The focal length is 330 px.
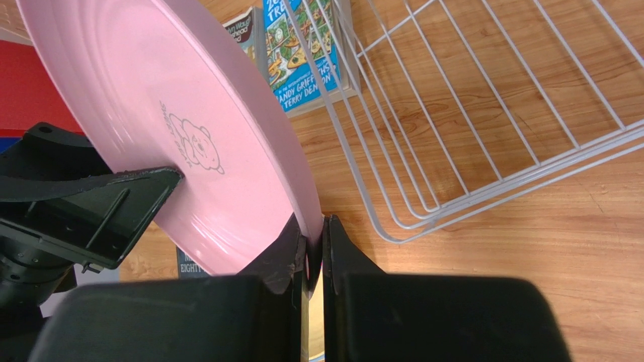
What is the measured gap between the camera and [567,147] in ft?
0.908

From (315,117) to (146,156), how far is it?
255mm

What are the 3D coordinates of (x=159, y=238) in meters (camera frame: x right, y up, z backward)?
(-0.320, -0.118, -0.652)

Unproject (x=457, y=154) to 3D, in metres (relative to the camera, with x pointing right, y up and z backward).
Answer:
(0.142, 0.026, -0.329)

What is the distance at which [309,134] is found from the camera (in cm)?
44.2

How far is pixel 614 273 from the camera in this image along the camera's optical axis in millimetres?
257

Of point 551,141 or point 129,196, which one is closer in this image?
point 129,196

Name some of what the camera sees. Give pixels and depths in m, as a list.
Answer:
- rack (484,98): 0.316 m

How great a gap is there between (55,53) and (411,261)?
34.2cm

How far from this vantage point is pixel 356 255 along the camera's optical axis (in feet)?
0.297

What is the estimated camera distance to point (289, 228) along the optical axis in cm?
11.6

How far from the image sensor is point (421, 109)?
1.156 ft

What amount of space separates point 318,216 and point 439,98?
279 millimetres

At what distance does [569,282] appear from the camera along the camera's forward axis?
0.895 feet

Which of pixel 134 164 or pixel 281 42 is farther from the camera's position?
pixel 281 42

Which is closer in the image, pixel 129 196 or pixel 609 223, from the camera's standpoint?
pixel 129 196

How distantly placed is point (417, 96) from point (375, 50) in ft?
0.273

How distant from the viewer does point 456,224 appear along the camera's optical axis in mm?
328
